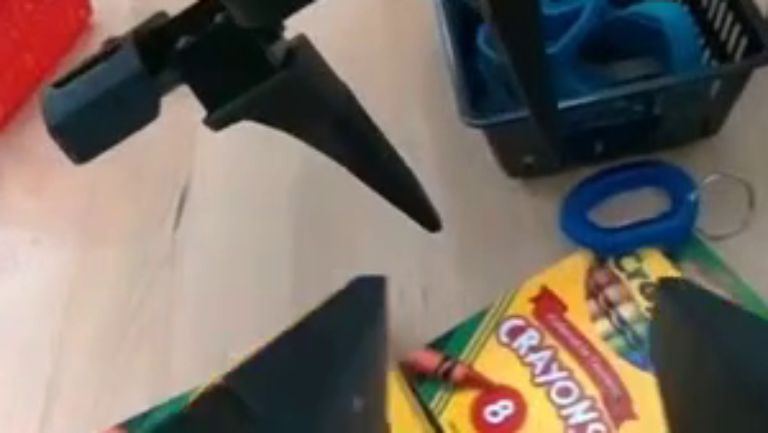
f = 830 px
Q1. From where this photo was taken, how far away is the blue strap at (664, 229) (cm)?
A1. About 29.2 cm.

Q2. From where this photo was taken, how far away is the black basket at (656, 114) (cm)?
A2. About 30.6 cm.

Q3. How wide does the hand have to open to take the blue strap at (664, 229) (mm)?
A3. Looks like 48 mm.

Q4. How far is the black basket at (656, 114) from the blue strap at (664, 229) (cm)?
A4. The distance is about 4.3 cm.

